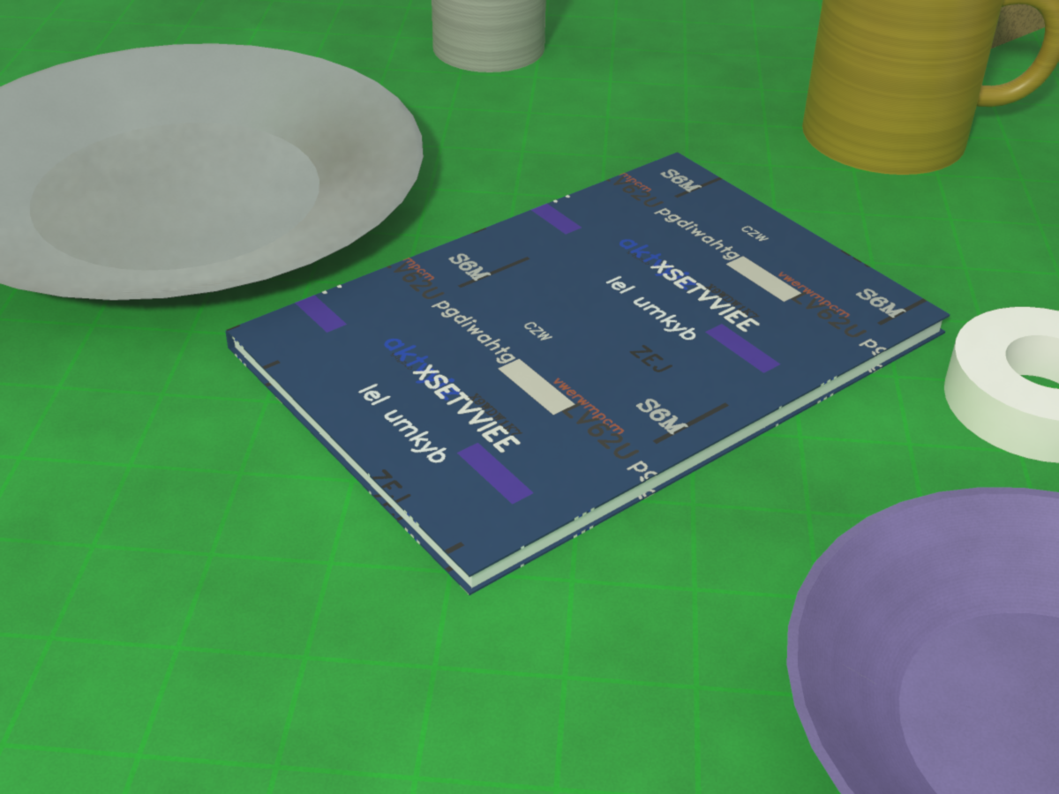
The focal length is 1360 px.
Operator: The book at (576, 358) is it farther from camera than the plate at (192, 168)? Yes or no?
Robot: No
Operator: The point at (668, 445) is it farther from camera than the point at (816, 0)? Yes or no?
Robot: No
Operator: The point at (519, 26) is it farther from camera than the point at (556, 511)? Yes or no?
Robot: Yes
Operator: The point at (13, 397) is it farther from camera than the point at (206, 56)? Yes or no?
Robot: No
